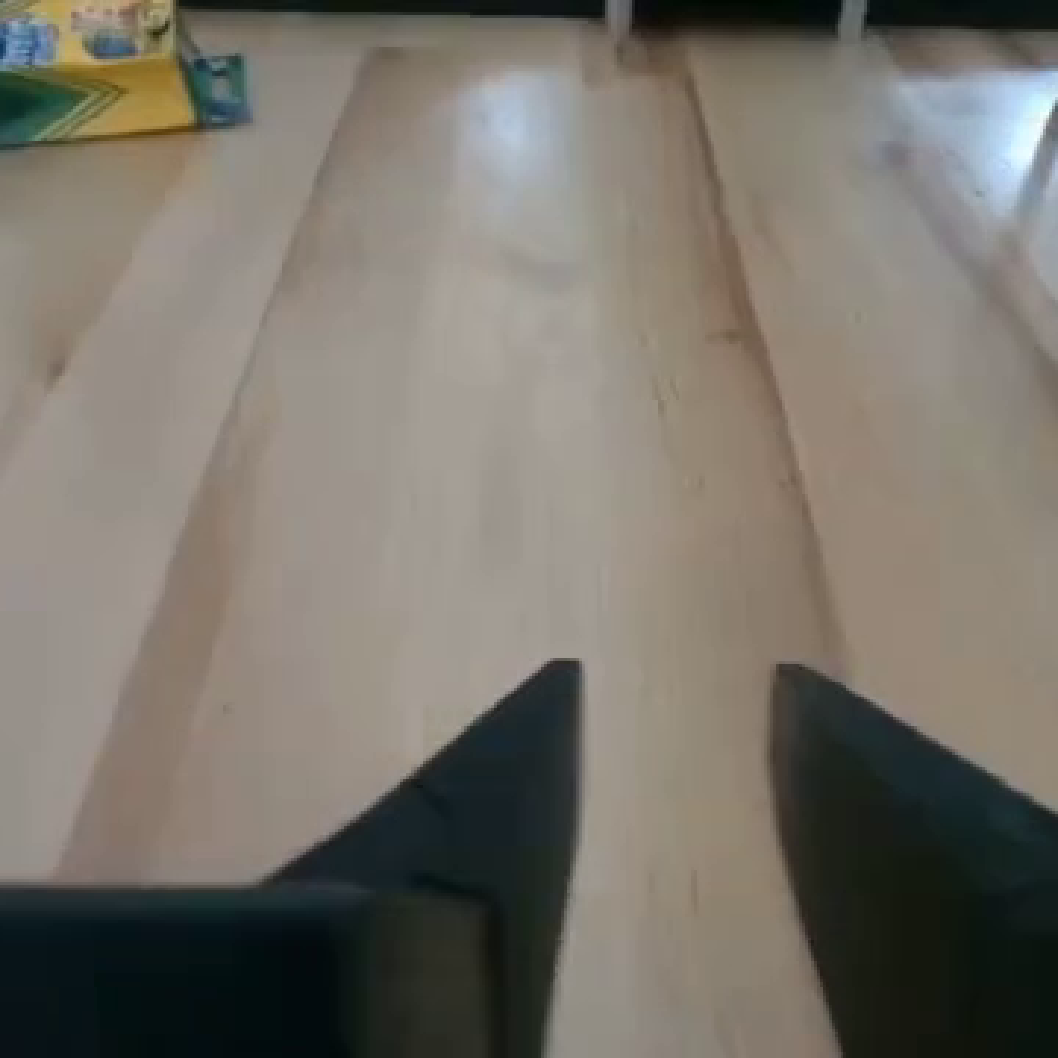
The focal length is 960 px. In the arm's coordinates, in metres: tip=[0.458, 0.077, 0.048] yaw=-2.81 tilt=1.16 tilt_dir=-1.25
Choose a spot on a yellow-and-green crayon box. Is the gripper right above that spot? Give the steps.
Yellow-and-green crayon box: at (1, 72)
Spot straight below the gripper: (659, 922)
Error right in the image ≈ -0.214 m
Error up in the image ≈ 0.272 m
Image right, in the arm's axes = (cos(yaw), sin(yaw)) = (cos(-2.81), sin(-2.81)) = (-0.946, -0.326)
Image up, in the arm's axes = (-sin(yaw), cos(yaw)) = (0.326, -0.946)
Move = error right × image right + error up × image up = -0.214 × (-0.946, -0.326) + 0.272 × (0.326, -0.946) = (0.291, -0.188) m
New position = tip + move = (0.458, 0.077) + (0.291, -0.188) = (0.749, -0.111) m
Length of the move = √(0.291² + (-0.188)²) = 0.346 m
Lined up (within 0.02 m)? 0.346 ≥ 0.02, so no
